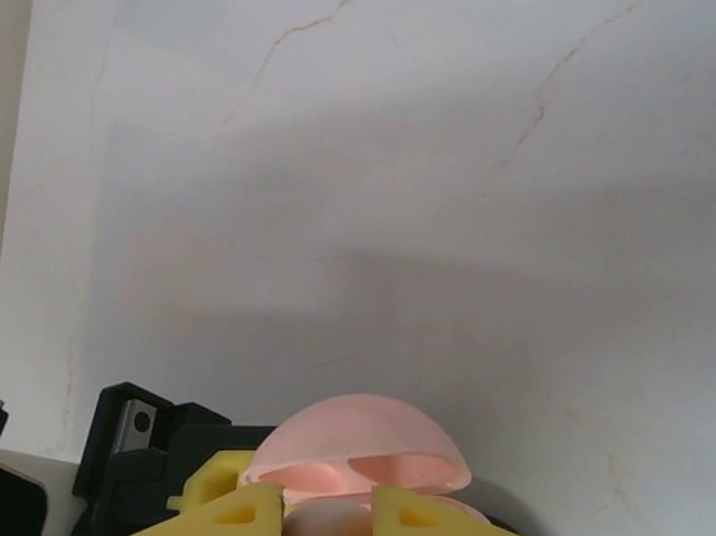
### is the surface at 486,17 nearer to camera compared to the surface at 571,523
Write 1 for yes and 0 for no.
0

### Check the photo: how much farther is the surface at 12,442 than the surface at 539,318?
0.301 m

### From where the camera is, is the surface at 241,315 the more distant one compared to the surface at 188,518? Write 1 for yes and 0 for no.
1

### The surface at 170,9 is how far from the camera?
0.392 m

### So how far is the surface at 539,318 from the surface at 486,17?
0.112 m

